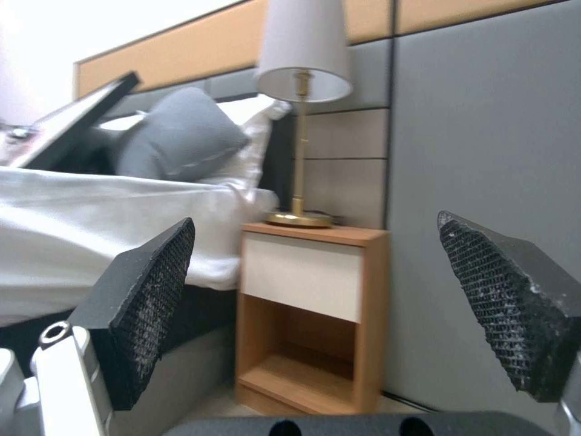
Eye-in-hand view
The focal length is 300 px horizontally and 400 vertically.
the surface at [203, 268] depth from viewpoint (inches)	32
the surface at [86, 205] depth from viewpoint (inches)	24
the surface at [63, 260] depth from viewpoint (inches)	22
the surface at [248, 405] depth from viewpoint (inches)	36
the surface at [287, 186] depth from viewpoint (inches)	43
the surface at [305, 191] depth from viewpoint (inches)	44
